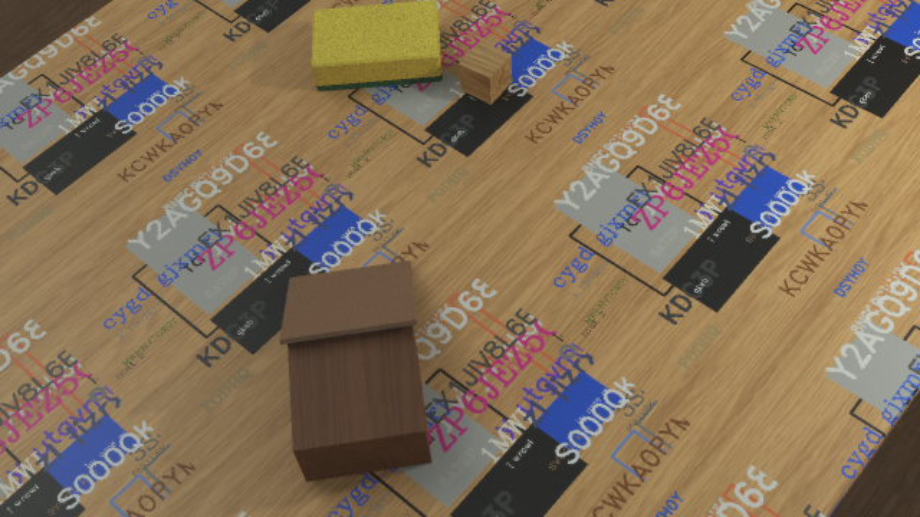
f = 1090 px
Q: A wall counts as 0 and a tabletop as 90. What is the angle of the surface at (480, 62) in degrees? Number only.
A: 90
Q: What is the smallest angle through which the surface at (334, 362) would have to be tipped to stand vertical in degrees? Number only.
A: 90
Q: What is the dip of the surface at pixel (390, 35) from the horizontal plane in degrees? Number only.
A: 0
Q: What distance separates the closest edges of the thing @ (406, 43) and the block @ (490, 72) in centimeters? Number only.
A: 2.1
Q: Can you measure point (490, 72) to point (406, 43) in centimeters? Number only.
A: 8.5
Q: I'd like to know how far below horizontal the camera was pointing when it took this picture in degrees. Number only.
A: 55
